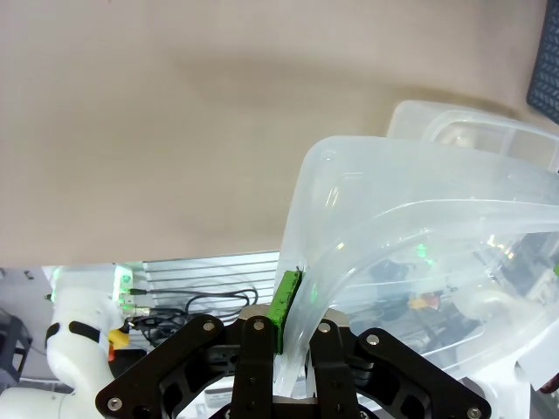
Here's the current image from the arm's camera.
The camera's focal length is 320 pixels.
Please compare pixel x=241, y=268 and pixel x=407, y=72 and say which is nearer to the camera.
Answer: pixel x=407, y=72
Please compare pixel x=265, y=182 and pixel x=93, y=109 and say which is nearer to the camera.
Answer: pixel x=93, y=109
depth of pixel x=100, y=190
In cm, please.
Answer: 33.9
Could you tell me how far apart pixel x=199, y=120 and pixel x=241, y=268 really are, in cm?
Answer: 42.0
